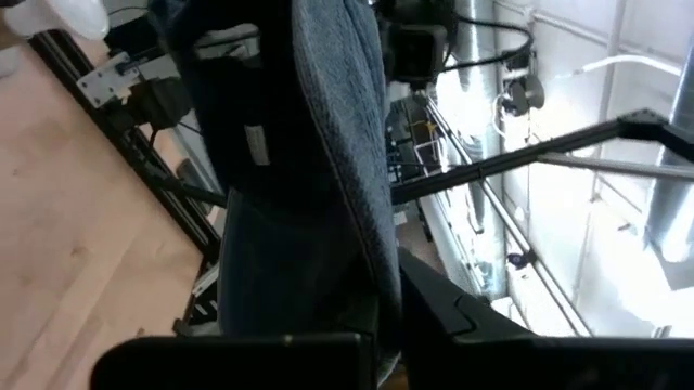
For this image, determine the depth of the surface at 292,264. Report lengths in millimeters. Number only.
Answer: 113
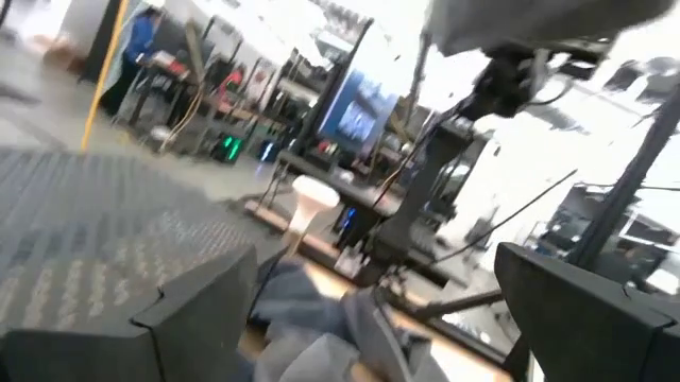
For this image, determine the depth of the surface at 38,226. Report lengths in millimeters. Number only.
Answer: 217
